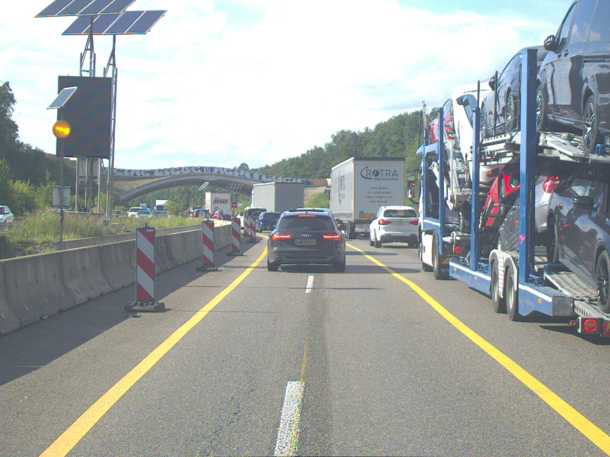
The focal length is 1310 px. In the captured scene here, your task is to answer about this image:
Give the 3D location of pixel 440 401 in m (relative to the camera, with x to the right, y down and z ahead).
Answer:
(1.06, 1.35, 10.21)

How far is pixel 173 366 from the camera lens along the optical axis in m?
12.3

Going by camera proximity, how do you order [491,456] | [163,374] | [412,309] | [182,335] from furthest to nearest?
[412,309], [182,335], [163,374], [491,456]

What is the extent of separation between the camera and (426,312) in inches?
756

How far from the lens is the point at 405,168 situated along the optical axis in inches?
2508

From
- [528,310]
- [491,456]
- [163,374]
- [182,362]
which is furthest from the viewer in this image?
[528,310]

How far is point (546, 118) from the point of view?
15.9m

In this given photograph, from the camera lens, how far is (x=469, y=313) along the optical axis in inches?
737

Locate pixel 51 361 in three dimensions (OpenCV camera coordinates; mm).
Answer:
(-2429, 1274, 12573)

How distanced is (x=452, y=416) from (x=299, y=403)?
123 centimetres

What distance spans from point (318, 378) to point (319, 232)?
728 inches

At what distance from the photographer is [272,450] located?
8220 millimetres

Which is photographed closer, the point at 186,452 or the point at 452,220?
the point at 186,452

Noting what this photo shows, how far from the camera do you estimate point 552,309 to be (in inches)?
588

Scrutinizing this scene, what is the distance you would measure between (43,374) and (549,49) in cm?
752

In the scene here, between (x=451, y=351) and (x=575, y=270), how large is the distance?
2.76 metres

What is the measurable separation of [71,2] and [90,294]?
652 inches

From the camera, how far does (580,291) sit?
14905 mm

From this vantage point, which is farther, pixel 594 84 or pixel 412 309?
pixel 412 309

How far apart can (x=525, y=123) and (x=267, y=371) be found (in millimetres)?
8296

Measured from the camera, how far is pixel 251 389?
10.9m

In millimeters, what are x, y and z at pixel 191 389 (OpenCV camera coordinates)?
(-940, 1331, 10890)

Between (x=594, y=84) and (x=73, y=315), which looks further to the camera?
(x=73, y=315)
